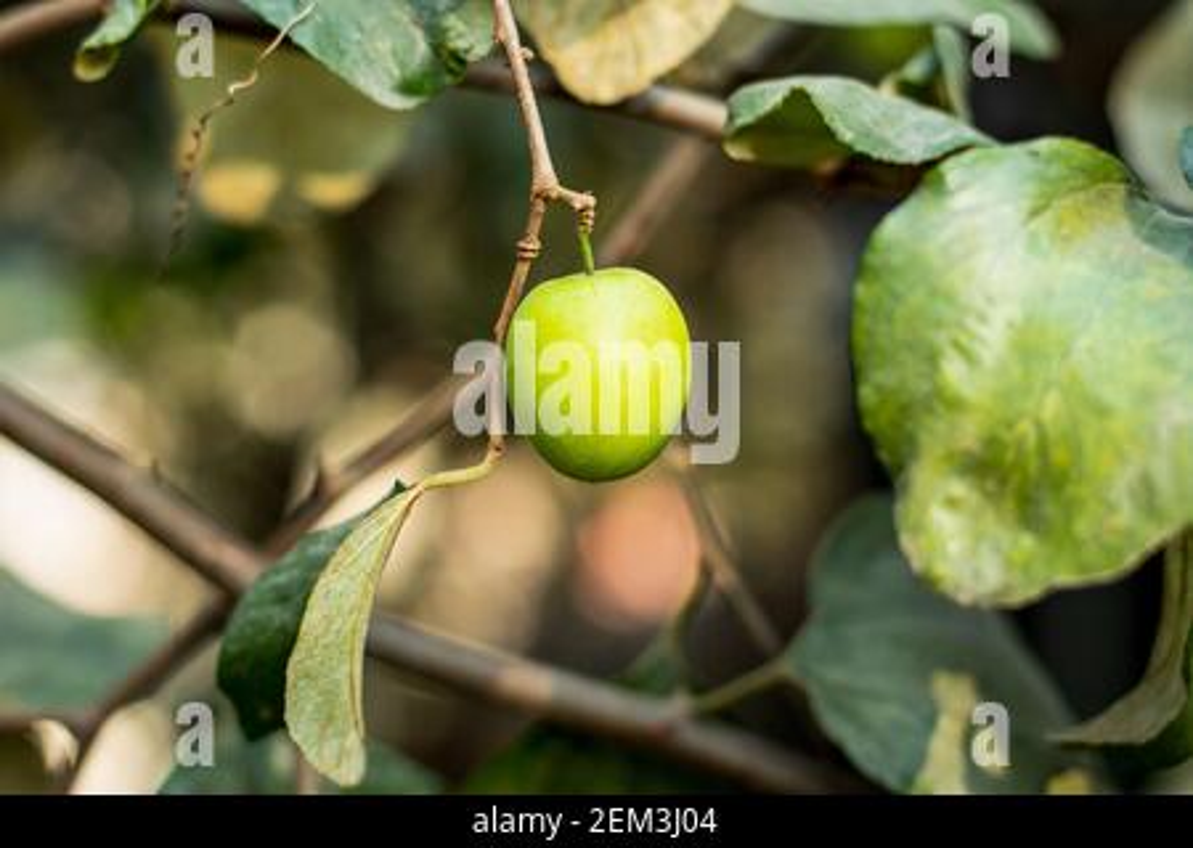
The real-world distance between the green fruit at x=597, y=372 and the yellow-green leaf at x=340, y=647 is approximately 5.9 cm.
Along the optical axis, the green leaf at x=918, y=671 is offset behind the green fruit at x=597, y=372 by 13.7 cm.
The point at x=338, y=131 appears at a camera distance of 59.9 cm.
